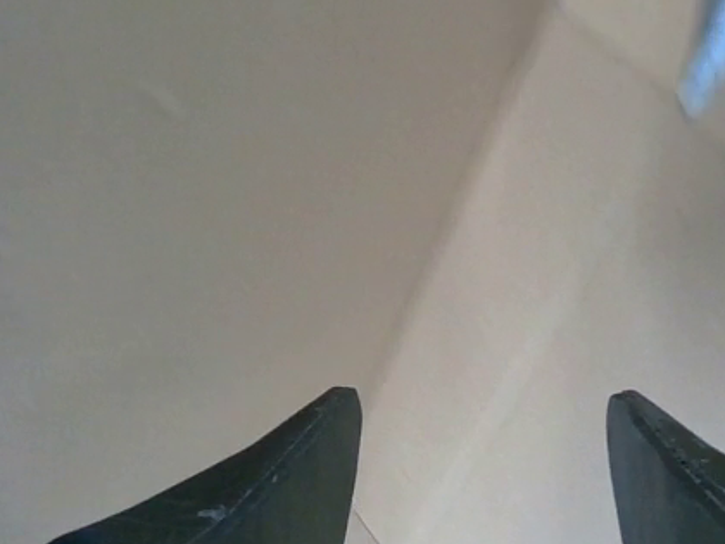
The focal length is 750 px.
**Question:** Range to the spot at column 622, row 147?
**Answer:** approx. 23 centimetres

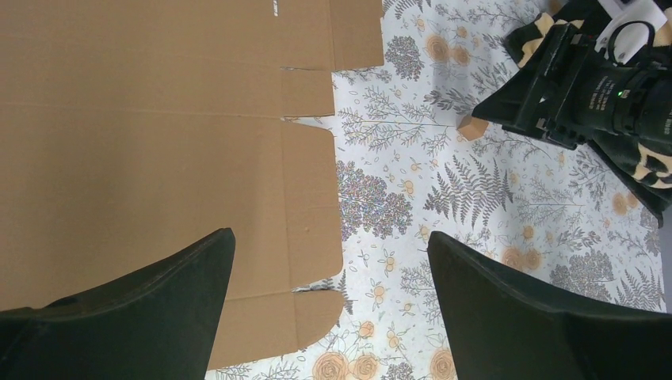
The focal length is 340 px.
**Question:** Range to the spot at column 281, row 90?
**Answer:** approx. 37 centimetres

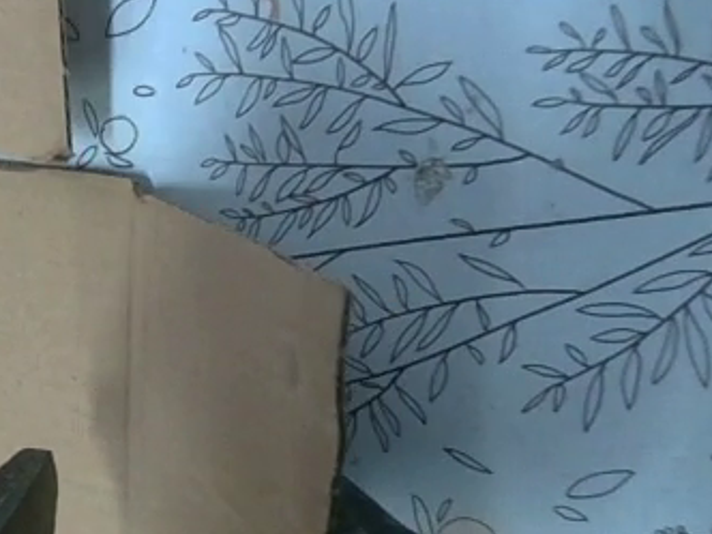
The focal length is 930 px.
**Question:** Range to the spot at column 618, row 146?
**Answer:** approx. 13 centimetres

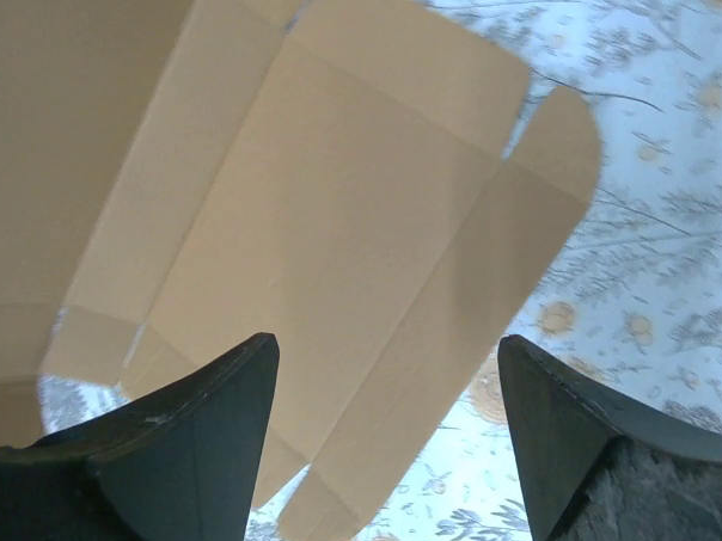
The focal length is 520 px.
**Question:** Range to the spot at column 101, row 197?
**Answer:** approx. 38 centimetres

